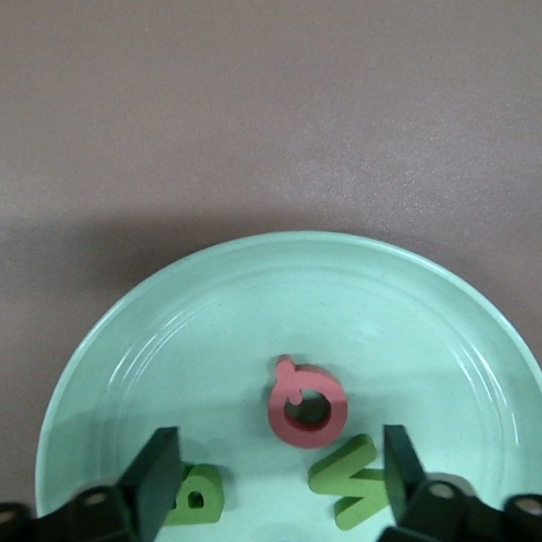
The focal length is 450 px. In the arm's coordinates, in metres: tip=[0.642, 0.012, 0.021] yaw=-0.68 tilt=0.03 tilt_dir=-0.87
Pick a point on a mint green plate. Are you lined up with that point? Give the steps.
Mint green plate: pixel (424, 355)
Where the gripper would land: (281, 426)
Offset right in the image ≈ 0.057 m
Offset up in the image ≈ 0.026 m
Image right, in the arm's axes = (cos(yaw), sin(yaw)) = (cos(-0.68), sin(-0.68)) = (0.778, -0.629)
Image up, in the arm's axes = (-sin(yaw), cos(yaw)) = (0.629, 0.778)
Move = offset right * image right + offset up * image up = 0.057 * (0.778, -0.629) + 0.026 * (0.629, 0.778) = (0.061, -0.016) m
Target = tip + move = (0.642, 0.012) + (0.061, -0.016) = (0.703, -0.004) m
Distance to move = sqrt(0.061^2 + (-0.016)^2) = 0.063 m
Lined up (within 0.02 m)? 0.063 >= 0.02, so no
